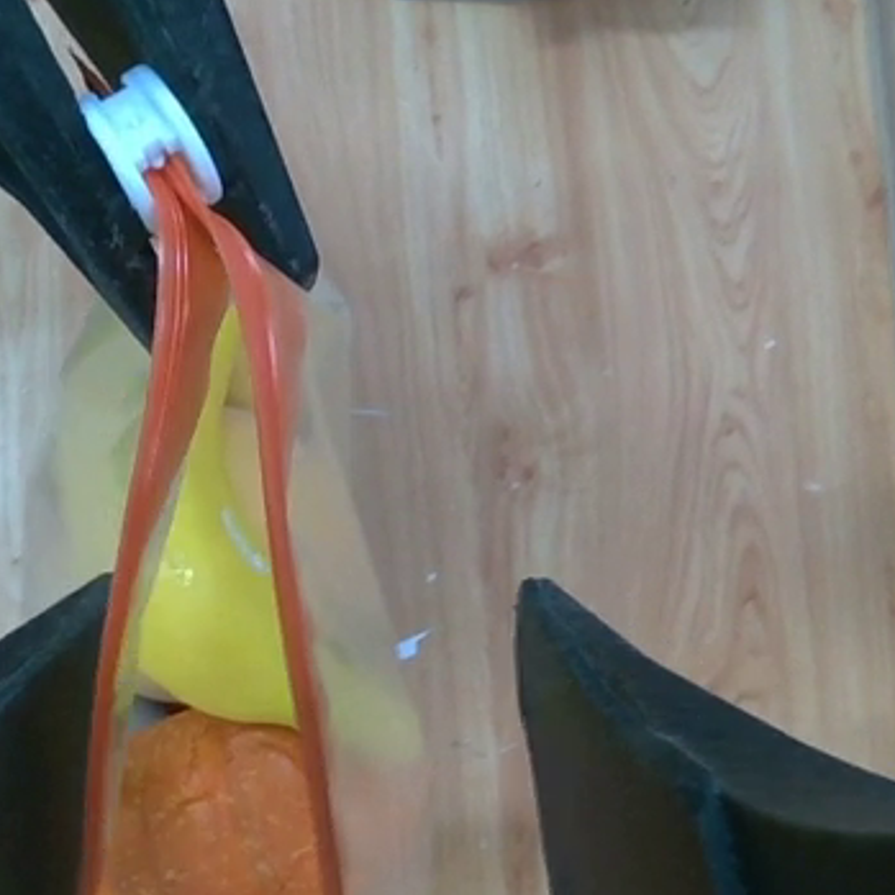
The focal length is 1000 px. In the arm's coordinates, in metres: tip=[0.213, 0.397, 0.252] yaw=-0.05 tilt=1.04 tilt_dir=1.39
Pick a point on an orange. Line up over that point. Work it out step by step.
Orange: at (209, 865)
Where the gripper would land: (216, 618)
Offset right in the image ≈ -0.011 m
Offset up in the image ≈ -0.054 m
Image right, in the arm's axes = (cos(yaw), sin(yaw)) = (cos(-0.05), sin(-0.05)) = (0.999, -0.050)
Image up, in the arm's axes = (-sin(yaw), cos(yaw)) = (0.050, 0.999)
Move = offset right × image right + offset up × image up = -0.011 × (0.999, -0.050) + (-0.054) × (0.050, 0.999) = (-0.014, -0.053) m
Goal = tip + move = (0.213, 0.397) + (-0.014, -0.053) = (0.199, 0.344) m
Length of the move = √((-0.014)² + (-0.053)²) = 0.055 m
Lined up before the move (within 0.02 m)? 0.055 ≥ 0.02, so no
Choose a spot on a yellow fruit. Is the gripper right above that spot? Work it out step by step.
Yellow fruit: at (209, 609)
Where the gripper would land: (216, 618)
Offset right in the image ≈ -0.015 m
Offset up in the image ≈ -0.001 m
Image right, in the arm's axes = (cos(yaw), sin(yaw)) = (cos(-0.05), sin(-0.05)) = (0.999, -0.050)
Image up, in the arm's axes = (-sin(yaw), cos(yaw)) = (0.050, 0.999)
Move = offset right × image right + offset up × image up = -0.015 × (0.999, -0.050) + (-0.001) × (0.050, 0.999) = (-0.015, 0.000) m
Goal = tip + move = (0.213, 0.397) + (-0.015, 0.000) = (0.198, 0.397) m
Length of the move = √((-0.015)² + 0.000²) = 0.015 m
Lined up (within 0.02 m)? 0.015 < 0.02, so yes
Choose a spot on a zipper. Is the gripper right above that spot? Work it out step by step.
Zipper: at (183, 224)
Where the gripper would land: (216, 618)
Offset right in the image ≈ -0.024 m
Offset up in the image ≈ 0.039 m
Image right, in the arm's axes = (cos(yaw), sin(yaw)) = (cos(-0.05), sin(-0.05)) = (0.999, -0.050)
Image up, in the arm's axes = (-sin(yaw), cos(yaw)) = (0.050, 0.999)
Move = offset right × image right + offset up × image up = -0.024 × (0.999, -0.050) + 0.039 × (0.050, 0.999) = (-0.022, 0.040) m
Goal = tip + move = (0.213, 0.397) + (-0.022, 0.040) = (0.191, 0.437) m
Length of the move = √((-0.022)² + 0.040²) = 0.046 m
Lined up (within 0.02 m)? 0.046 ≥ 0.02, so no
